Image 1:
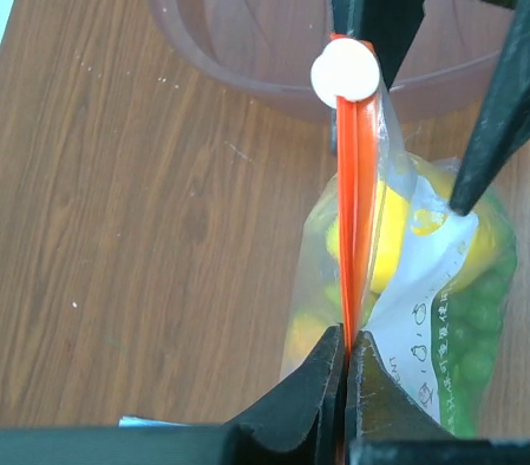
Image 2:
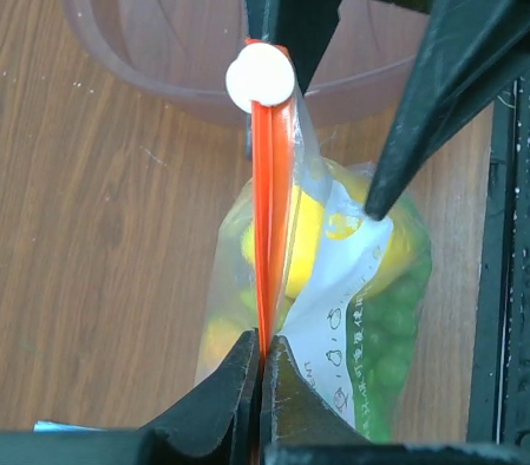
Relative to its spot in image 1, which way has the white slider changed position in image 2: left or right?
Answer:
left
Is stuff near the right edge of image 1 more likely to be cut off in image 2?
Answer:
no
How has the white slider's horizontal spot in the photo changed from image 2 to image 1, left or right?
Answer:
right
